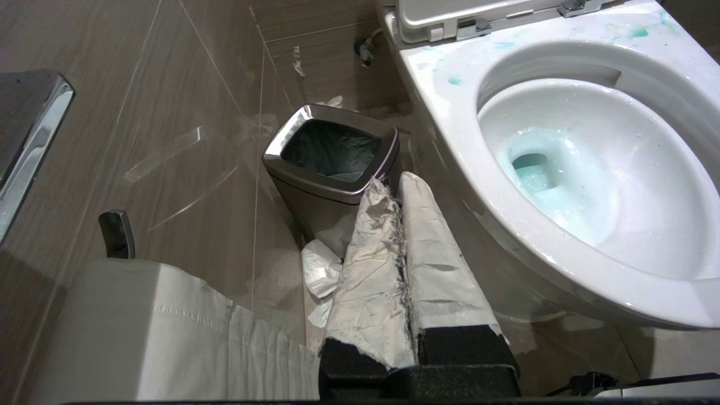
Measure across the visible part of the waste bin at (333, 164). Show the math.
Physical size: about 23.6 cm
Opposite edges: (293, 216), (370, 118)
Apparent size = sqrt((370 - 293)^2 + (216 - 118)^2) = 125 px
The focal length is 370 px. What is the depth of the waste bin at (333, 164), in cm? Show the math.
Distance from the camera = focal length * physical size / apparent size = 370 * 23.6 / 125 = 69.9 cm
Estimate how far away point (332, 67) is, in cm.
101.3
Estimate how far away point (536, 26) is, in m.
0.545
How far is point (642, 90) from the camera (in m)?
0.535
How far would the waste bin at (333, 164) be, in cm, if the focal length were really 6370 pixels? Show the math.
Distance from the camera = focal length * physical size / apparent size = 6370 * 23.6 / 125 = 1202.7 cm
